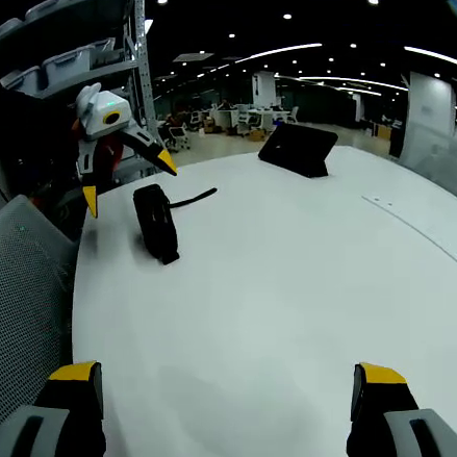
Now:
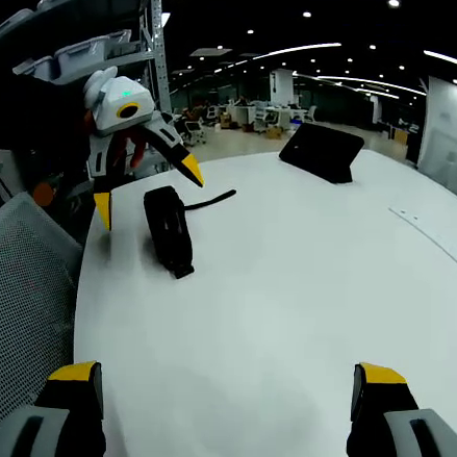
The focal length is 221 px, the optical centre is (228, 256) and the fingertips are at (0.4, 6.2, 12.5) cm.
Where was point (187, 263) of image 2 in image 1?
[174, 252]
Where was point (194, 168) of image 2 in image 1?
[168, 160]
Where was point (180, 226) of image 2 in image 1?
[166, 217]
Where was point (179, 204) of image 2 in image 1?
[165, 200]
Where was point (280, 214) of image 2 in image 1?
[259, 207]
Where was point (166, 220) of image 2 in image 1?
[153, 212]
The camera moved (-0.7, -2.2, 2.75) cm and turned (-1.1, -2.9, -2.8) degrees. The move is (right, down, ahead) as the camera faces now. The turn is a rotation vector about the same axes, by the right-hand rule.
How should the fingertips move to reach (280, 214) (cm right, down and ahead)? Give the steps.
Same point in image 1: (259, 207)
Lens distortion: small
With the camera's turn undone = (259, 207) rotated by (1.1, 2.9, 2.8) degrees = (273, 204)
Disparity in y = 204 - 214 = -10 px
Pixels from centre = 204 - 256 = -52 px
Depth = (focal length * move down - pixels from centre * move ahead) / disparity = (221 * (-2.2) - (-52) * 2.75) / (-10) = (-486.2 - (-143)) / (-10) = -343.2 / (-10) = 34.3 cm
Right of the camera: about 8.4 cm
Down from the camera: about -6.7 cm
From the fingertips = (right, down, depth) - fingertips = (8.4, -6.7, 34.3) - (0.4, 6.2, 12.5) = (8.0, -12.9, 21.8) cm
If I closed now, would that point be between the fingertips? no
